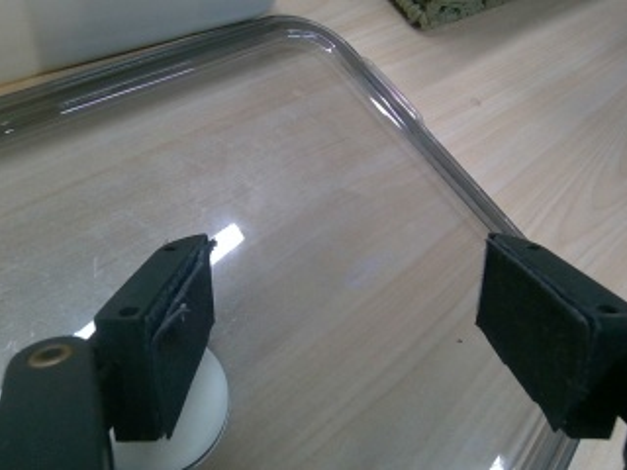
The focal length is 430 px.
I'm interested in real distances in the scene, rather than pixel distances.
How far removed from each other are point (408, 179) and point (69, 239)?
0.417ft

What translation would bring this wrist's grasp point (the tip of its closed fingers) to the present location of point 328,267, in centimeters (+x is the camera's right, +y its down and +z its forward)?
(-0.3, 0.5, 3.4)

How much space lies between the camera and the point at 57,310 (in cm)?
11.2

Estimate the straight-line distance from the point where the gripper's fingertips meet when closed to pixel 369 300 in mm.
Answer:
40

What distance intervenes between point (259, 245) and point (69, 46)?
0.087m

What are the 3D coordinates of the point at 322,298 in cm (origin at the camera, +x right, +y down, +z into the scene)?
(0.3, 2.1, 14.1)

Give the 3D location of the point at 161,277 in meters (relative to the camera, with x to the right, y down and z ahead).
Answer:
(-0.028, 0.008, 0.077)

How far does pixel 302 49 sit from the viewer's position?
187 millimetres

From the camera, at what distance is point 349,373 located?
0.439 feet

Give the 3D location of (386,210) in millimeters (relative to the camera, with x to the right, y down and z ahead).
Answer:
(29, -10, 167)

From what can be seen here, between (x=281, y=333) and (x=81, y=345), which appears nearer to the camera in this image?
(x=81, y=345)

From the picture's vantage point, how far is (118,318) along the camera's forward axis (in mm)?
64

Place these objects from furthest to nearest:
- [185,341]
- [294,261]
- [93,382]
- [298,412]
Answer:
[294,261], [298,412], [185,341], [93,382]

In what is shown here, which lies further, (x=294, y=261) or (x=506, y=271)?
(x=294, y=261)

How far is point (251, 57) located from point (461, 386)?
0.491ft

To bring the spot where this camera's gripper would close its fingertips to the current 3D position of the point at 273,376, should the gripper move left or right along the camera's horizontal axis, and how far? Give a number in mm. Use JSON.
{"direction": "left", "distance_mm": 20}

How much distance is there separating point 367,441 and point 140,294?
89 millimetres

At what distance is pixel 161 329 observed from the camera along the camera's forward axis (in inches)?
2.73

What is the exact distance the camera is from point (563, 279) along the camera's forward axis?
0.230 feet

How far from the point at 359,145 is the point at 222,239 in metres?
0.073

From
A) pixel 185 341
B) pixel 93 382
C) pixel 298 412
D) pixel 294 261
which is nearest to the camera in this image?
pixel 93 382

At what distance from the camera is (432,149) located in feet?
0.629

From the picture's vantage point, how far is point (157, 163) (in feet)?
0.460

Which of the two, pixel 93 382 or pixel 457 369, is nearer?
pixel 93 382

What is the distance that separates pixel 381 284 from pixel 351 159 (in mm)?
53

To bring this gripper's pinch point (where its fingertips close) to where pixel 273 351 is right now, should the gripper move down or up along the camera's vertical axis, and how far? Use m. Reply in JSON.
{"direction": "down", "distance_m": 0.029}

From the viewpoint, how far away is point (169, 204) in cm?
13.6
